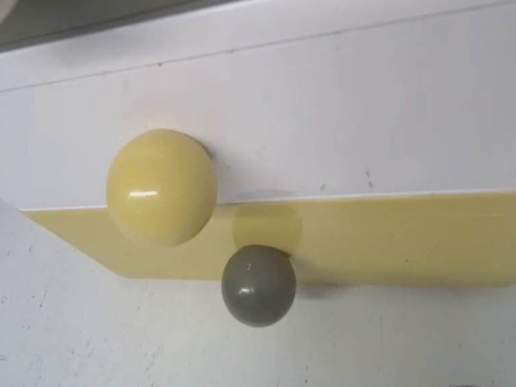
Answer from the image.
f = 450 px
Q: With pixel rows counted downward from the top edge, which has the larger row number, the yellow knob at (159,187) or the grey knob at (258,286)?
A: The grey knob.
Q: Imagine showing someone this image flipped left-to-right; which object would they see farther right, the grey knob at (258,286) or the yellow knob at (159,187)?
A: The yellow knob.
